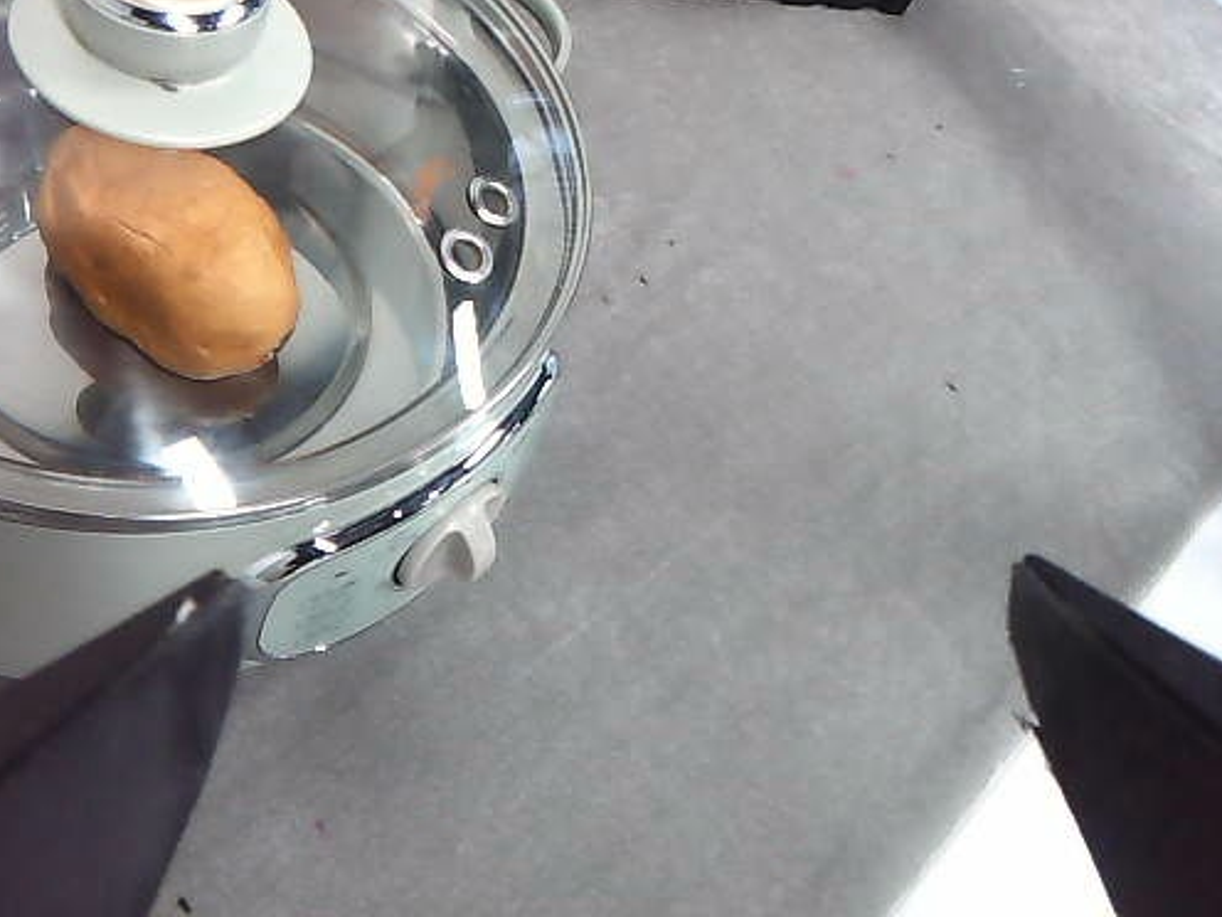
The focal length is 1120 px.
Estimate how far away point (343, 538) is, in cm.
28.7
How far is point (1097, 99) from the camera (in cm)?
75.6
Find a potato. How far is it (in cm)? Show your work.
Position in the image: (163, 240)
Edge pixels: (109, 326), (226, 164)
Size in pixels = sqrt((226 - 109)**2 + (326 - 164)**2) = 200 px
Real size ~ 6.3 cm
Depth = focal length * real size / size in pixels = 1120 * 6.3 / 200 = 35.3 cm
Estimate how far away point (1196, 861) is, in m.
0.091
